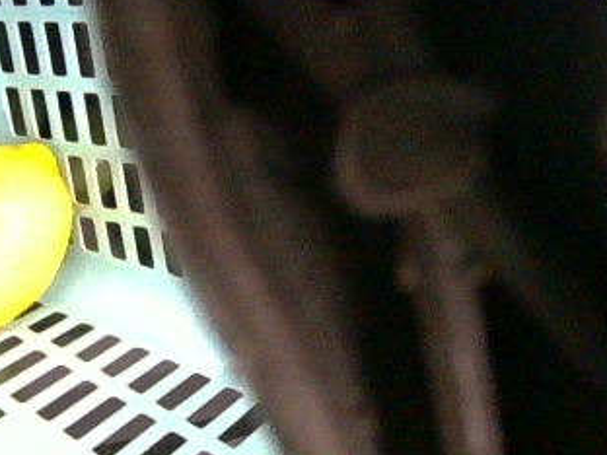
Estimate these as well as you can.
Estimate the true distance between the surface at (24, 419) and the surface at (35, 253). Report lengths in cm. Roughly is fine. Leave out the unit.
7
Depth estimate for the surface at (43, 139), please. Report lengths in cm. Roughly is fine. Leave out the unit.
33
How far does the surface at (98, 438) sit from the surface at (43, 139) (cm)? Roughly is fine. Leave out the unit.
13
